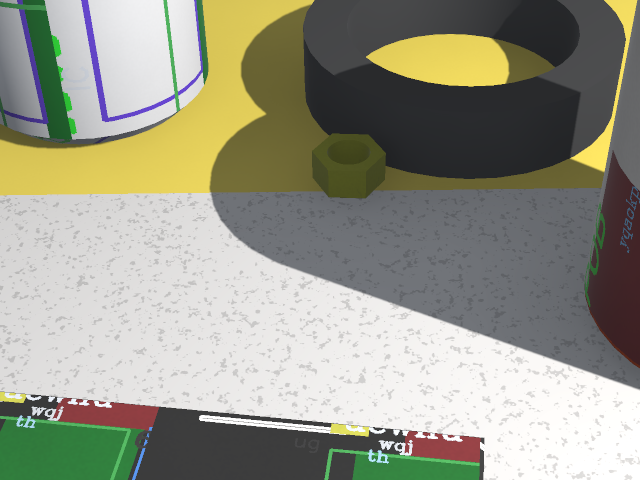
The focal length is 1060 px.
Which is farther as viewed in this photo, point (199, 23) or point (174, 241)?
point (199, 23)

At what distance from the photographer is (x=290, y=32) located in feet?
1.302

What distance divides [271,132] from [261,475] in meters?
0.180

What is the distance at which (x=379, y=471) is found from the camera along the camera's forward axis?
0.600ft

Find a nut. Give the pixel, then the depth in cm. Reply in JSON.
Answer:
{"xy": [348, 176], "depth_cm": 31.2}

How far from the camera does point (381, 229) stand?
0.306 m

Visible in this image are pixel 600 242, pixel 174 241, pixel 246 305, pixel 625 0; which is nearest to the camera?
pixel 600 242

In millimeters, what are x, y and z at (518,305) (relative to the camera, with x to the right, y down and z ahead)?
(52, 17, 280)

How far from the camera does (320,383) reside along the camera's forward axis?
26.0cm

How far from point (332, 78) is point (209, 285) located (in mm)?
81

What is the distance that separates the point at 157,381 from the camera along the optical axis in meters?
0.262

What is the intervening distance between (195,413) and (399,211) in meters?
0.133

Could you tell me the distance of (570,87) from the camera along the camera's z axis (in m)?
0.319

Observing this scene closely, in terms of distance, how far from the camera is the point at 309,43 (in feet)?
1.121

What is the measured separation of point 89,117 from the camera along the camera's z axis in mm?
329

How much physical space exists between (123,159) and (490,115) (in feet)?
0.378

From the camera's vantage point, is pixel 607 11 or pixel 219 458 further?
pixel 607 11

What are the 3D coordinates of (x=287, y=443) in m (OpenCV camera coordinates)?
(-0.006, 0.036, 0.188)
